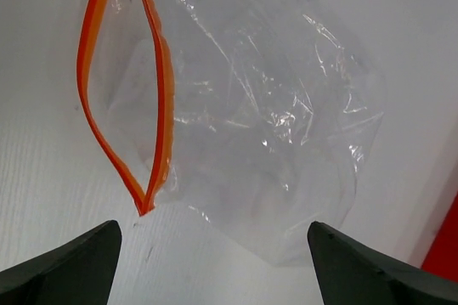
Tell me how far the end effector's fingertips are from the bag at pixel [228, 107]. (Unit: millimetres) -> 175 mm.
